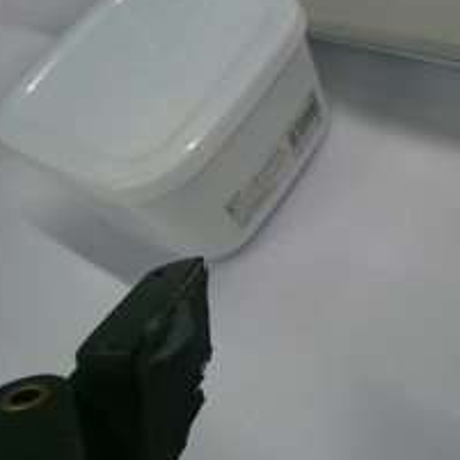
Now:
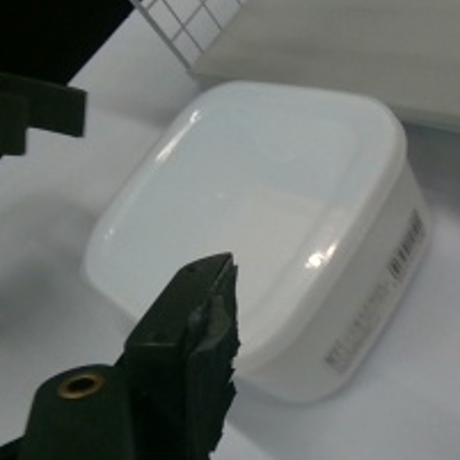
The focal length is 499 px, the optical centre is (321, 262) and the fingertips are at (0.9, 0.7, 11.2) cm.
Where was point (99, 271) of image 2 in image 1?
[12, 128]
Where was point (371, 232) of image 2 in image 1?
[272, 87]
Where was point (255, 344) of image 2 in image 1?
[150, 176]
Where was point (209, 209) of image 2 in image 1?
[124, 74]
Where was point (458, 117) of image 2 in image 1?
[356, 29]
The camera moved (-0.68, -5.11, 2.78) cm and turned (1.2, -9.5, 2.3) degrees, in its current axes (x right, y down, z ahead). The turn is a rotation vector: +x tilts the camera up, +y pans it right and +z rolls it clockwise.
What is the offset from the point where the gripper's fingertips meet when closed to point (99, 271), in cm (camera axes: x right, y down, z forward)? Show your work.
In image 1: (12, 128)
Lens distortion: small
Without the rotation = (12, 128) rotated by (-1.2, 9.5, -2.3) degrees = (114, 159)
Shift in y = 159 - 271 = -112 px
Pixels from centre = 159 - 262 = -103 px
Depth = (focal length × move down - pixels from centre × move ahead) / shift = (499 × (-5.11) - (-103) × 2.78) / (-112) = (-2549.89 - (-286.34)) / (-112) = -2263.55 / (-112) = 20.2 cm
Right of the camera = (x - centre x) × depth / focal length = (99 - 321) × 20.2 / 499 = -9.0 cm
Down from the camera = (y - centre y) × depth / focal length = (271 - 262) × 20.2 / 499 = 0.4 cm
From the fingertips = (right, down, depth) - fingertips = (-9.0, 0.4, 20.2) - (0.9, 0.7, 11.2) = (-9.9, -0.3, 9.0) cm
If I closed now, would that point be between the fingertips? no
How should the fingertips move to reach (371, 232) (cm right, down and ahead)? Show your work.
In image 1: (272, 87)
Lens distortion: small
Without the rotation = (272, 87) rotated by (-1.2, 9.5, -2.3) degrees = (348, 100)
Shift in y = 100 - 232 = -132 px
Pixels from centre = 100 - 262 = -162 px
Depth = (focal length × move down - pixels from centre × move ahead) / shift = (499 × (-5.11) - (-162) × 2.78) / (-132) = (-2549.89 - (-450.36)) / (-132) = -2099.53 / (-132) = 15.9 cm
Right of the camera = (x - centre x) × depth / focal length = (371 - 321) × 15.9 / 499 = 1.6 cm
Down from the camera = (y - centre y) × depth / focal length = (232 - 262) × 15.9 / 499 = -1.0 cm
From the fingertips = (right, down, depth) - fingertips = (1.6, -1.0, 15.9) - (0.9, 0.7, 11.2) = (0.7, -1.7, 4.7) cm
If I closed now, would that point be between the fingertips? no
